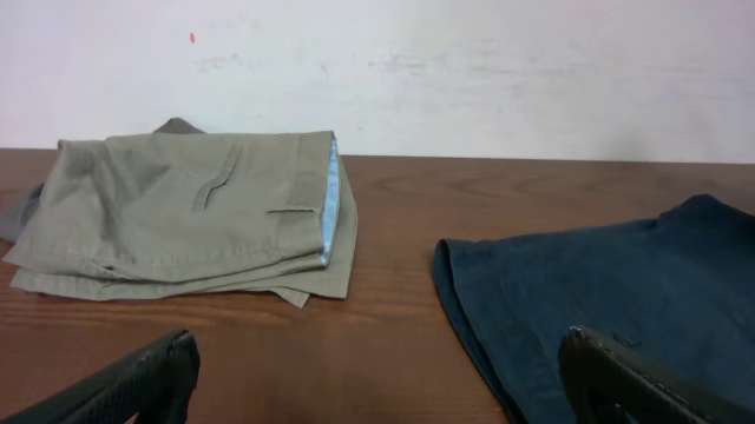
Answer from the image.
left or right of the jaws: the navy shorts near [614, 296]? Pretty sure it's right.
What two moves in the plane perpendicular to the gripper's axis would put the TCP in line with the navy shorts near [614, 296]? Move the gripper 8.3 inches to the right and 5.8 inches down.
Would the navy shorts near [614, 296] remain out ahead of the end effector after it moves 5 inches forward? yes
